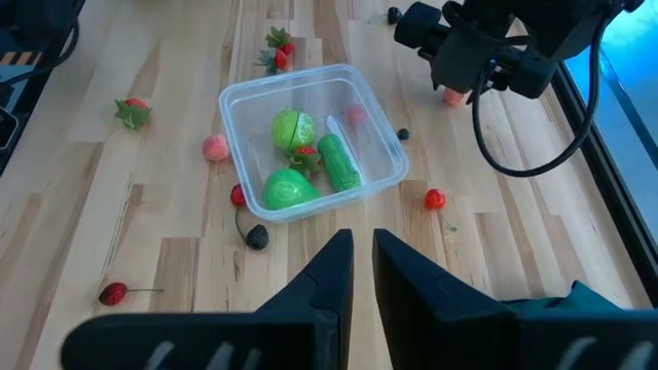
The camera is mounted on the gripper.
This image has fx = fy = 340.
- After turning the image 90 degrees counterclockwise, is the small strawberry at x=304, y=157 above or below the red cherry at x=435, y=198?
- Below.
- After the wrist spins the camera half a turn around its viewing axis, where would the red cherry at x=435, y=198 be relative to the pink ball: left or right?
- Left.
